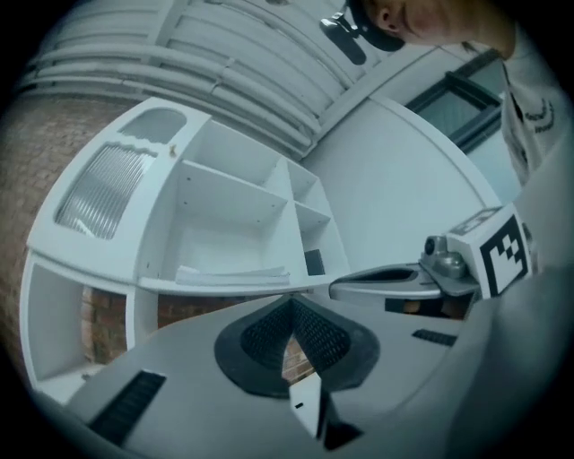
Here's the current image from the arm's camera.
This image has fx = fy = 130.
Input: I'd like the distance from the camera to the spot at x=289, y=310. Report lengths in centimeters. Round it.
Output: About 10 cm.
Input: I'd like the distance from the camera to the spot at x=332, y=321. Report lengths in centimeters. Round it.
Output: About 6 cm.
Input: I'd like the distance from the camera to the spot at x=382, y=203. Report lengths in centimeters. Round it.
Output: About 79 cm.
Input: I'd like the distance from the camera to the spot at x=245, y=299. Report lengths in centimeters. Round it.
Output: About 52 cm.
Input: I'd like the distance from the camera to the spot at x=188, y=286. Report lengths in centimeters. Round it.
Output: About 20 cm.
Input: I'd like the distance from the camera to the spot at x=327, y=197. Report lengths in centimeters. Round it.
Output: About 117 cm.
